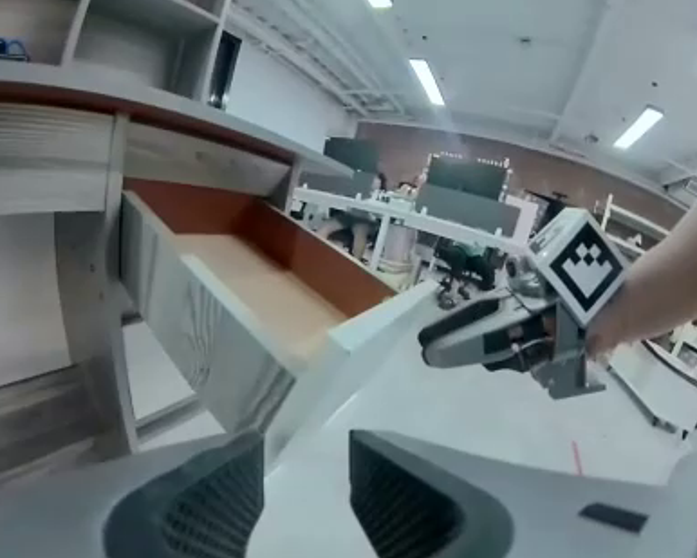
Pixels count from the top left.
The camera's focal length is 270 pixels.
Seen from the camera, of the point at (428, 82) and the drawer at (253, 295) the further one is the point at (428, 82).
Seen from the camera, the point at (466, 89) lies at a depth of 335.1 cm.
